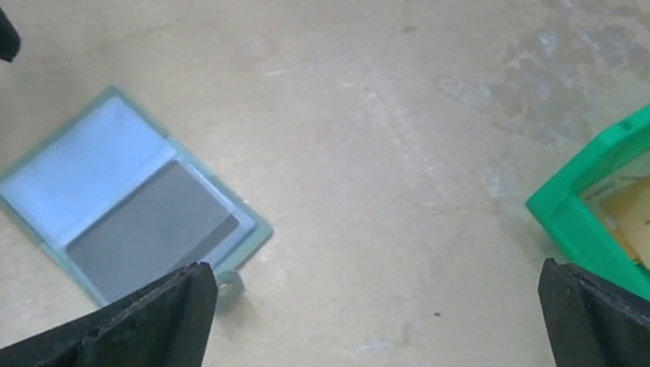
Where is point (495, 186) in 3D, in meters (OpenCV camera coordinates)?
(0.117, 0.002, 0.398)

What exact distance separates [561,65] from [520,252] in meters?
0.157

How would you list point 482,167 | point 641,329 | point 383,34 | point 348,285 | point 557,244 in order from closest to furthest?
point 641,329
point 557,244
point 348,285
point 482,167
point 383,34

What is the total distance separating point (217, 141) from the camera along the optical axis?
0.420 meters

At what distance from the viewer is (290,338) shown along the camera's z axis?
365mm

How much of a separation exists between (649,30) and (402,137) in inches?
8.88

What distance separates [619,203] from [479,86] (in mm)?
128

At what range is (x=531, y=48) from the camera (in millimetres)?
443

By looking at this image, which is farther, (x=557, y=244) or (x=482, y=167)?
(x=482, y=167)

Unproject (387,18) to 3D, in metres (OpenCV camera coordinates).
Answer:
(0.050, -0.130, 0.458)

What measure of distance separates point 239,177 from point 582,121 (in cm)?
24.8

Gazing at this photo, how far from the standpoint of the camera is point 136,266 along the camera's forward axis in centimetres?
37.3

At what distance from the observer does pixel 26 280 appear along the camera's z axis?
1.272 ft

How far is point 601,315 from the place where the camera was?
10.5 cm

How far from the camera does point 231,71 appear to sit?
443mm

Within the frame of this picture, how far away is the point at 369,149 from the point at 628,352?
0.324m

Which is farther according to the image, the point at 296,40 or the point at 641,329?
the point at 296,40

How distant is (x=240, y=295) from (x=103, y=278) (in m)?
0.081

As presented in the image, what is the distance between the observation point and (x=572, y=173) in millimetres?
336

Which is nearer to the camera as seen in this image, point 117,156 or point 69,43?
point 117,156

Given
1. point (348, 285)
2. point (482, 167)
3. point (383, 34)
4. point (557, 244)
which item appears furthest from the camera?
point (383, 34)

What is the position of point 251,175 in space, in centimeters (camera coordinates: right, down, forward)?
(-4.8, -0.6, 40.9)

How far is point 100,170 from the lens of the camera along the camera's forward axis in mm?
404
